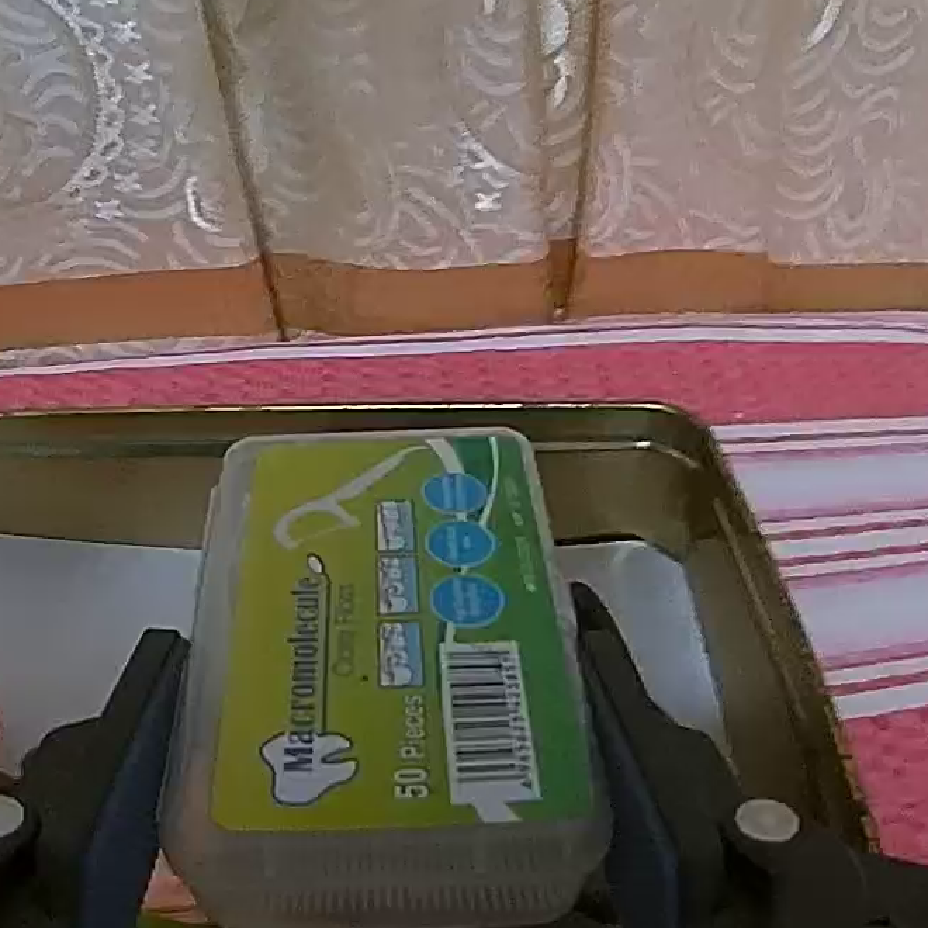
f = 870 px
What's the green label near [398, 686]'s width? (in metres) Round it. 0.04 metres.
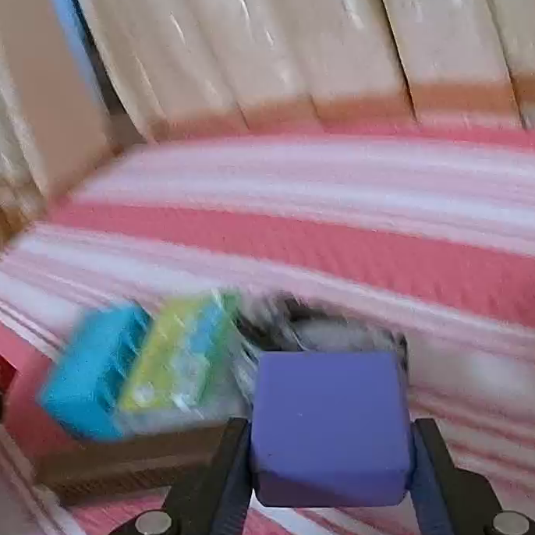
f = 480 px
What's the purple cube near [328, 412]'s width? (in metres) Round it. 0.04 metres.
